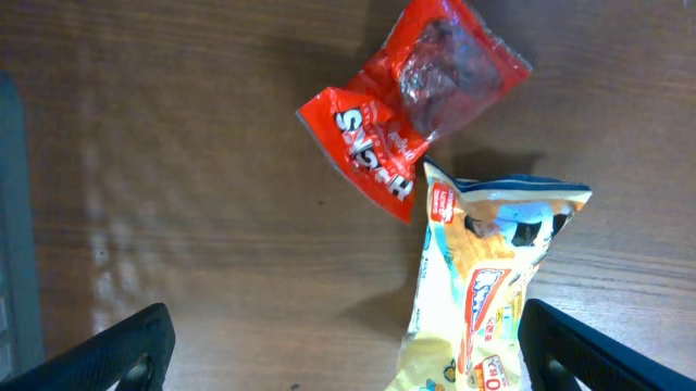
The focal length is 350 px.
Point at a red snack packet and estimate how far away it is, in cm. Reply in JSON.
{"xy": [443, 70], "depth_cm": 24.6}
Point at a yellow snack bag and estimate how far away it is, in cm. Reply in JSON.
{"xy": [496, 218], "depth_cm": 24.6}
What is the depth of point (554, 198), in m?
0.25
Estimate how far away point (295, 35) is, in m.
0.27
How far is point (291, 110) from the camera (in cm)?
28.1
